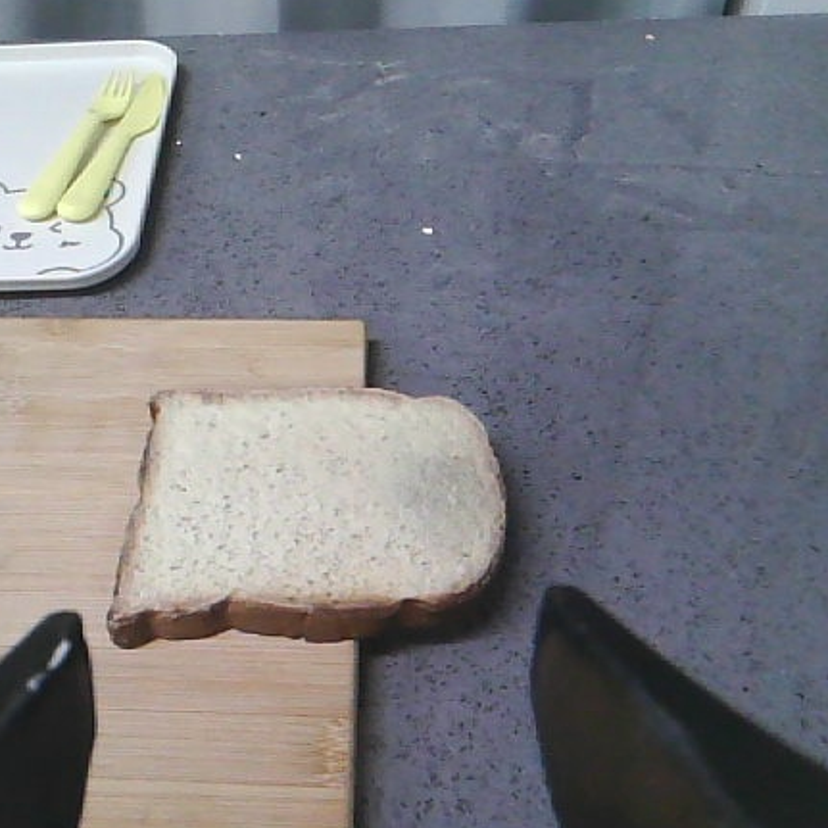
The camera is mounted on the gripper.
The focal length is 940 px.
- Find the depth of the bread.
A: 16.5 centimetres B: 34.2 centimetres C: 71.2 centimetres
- B
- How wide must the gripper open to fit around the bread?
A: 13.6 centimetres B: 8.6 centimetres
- A
